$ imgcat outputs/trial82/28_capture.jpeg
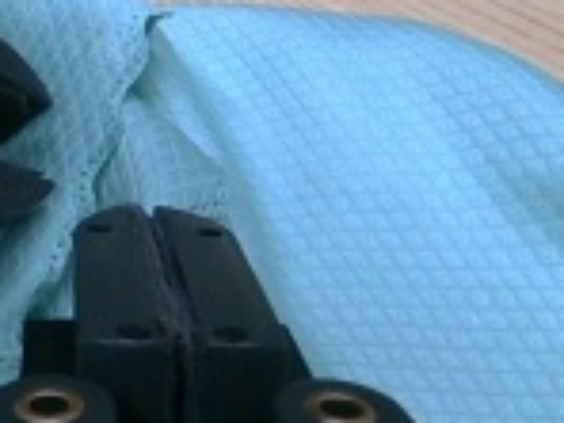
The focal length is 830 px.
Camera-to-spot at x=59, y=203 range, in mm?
roughly 113 millimetres

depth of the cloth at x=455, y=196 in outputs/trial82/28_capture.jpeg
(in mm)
roughly 140 millimetres

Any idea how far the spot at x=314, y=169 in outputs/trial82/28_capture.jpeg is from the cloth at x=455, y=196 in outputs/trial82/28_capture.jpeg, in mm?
roughly 22 millimetres

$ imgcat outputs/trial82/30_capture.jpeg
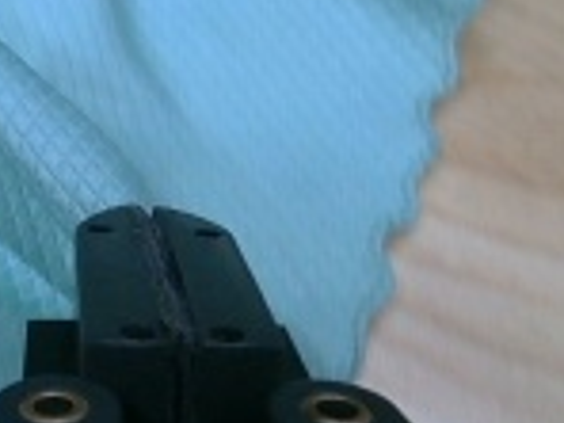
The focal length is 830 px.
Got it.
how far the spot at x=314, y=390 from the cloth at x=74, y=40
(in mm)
roughly 84 millimetres

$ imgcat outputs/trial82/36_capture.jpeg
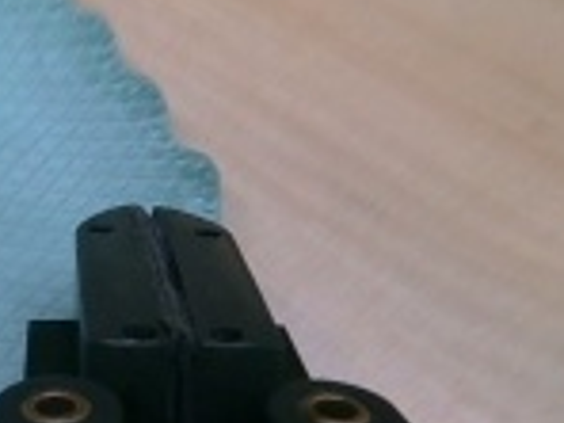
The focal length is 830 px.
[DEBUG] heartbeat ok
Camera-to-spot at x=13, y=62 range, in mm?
roughly 120 millimetres

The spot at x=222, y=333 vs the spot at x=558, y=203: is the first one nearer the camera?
yes

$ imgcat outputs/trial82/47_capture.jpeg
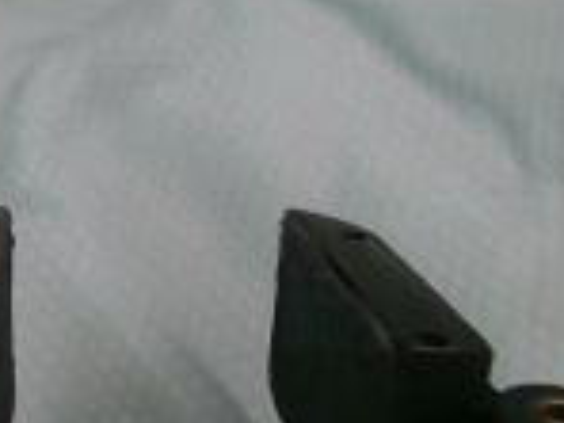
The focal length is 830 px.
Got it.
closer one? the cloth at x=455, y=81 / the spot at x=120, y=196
the spot at x=120, y=196

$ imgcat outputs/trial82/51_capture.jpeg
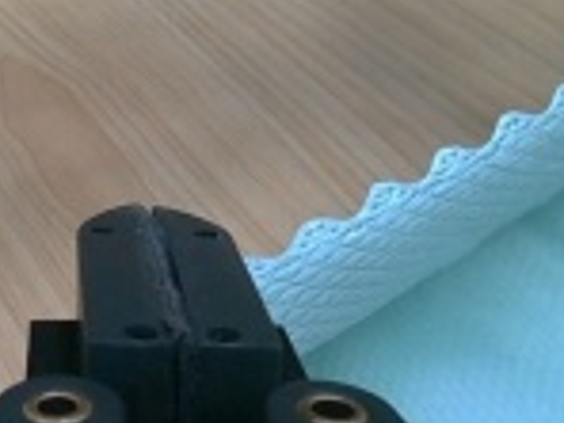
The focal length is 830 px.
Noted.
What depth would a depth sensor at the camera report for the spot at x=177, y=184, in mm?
roughly 215 millimetres

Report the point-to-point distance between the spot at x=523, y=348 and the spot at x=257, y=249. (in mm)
roughly 61 millimetres

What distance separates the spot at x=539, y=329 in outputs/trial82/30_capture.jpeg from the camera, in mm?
roughly 131 millimetres

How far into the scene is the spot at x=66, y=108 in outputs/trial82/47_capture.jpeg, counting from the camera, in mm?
roughly 154 millimetres

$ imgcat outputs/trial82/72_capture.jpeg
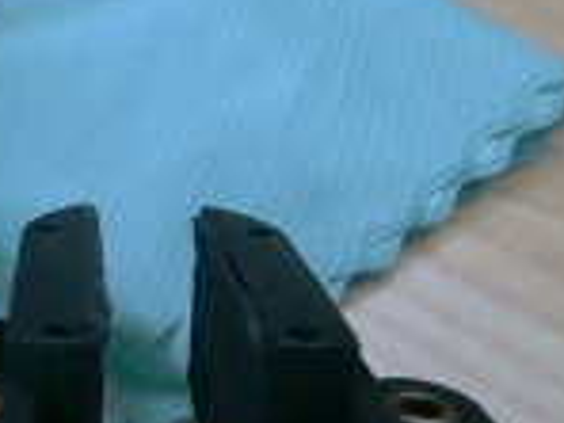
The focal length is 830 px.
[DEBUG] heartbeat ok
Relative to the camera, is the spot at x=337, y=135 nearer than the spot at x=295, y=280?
no

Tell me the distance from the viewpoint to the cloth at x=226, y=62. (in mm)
roughly 190 millimetres

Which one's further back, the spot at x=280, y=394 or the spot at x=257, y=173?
the spot at x=257, y=173

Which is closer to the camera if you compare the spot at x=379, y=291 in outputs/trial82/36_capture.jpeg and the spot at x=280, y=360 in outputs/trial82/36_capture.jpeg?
the spot at x=280, y=360 in outputs/trial82/36_capture.jpeg

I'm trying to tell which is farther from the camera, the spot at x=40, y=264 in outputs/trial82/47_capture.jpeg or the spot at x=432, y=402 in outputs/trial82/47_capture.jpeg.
the spot at x=40, y=264 in outputs/trial82/47_capture.jpeg

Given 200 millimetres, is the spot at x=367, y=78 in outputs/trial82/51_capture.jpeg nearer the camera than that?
no

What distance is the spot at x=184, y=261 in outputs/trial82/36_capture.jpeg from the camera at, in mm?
roughly 92 millimetres

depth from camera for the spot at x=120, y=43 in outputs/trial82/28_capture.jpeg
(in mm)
roughly 125 millimetres

